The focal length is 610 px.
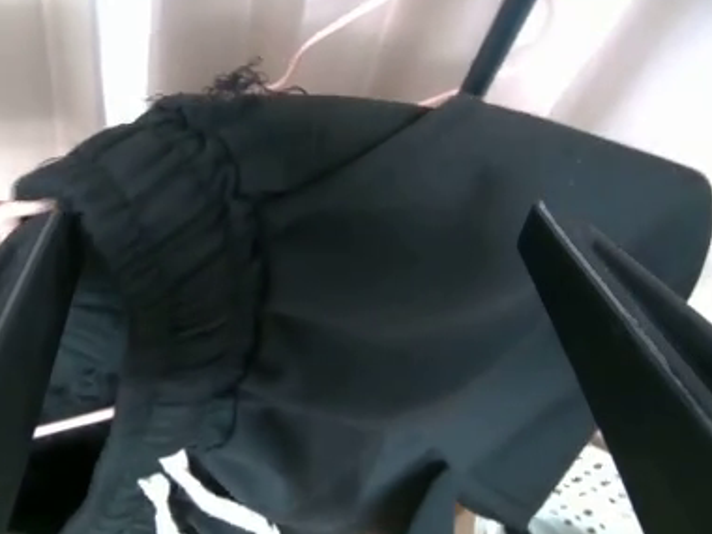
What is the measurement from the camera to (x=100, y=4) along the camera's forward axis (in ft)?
2.30

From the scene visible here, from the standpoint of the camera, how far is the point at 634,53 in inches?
25.37

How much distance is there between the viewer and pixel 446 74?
69.0cm

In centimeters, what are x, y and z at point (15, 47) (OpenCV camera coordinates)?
(-49.3, -32.1, 79.6)

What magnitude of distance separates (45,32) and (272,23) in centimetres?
34.6

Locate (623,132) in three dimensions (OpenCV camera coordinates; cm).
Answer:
(28.7, -14.8, 70.5)

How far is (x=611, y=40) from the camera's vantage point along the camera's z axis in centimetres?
64.3

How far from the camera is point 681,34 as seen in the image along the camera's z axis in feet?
2.02

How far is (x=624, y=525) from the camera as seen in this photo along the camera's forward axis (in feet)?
3.97

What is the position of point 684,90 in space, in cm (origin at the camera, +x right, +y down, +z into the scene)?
(32.4, -17.7, 65.2)

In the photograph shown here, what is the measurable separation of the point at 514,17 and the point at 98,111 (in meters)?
0.65

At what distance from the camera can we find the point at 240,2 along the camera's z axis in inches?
26.68

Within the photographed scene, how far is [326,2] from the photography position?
648mm

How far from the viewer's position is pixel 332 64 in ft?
2.34
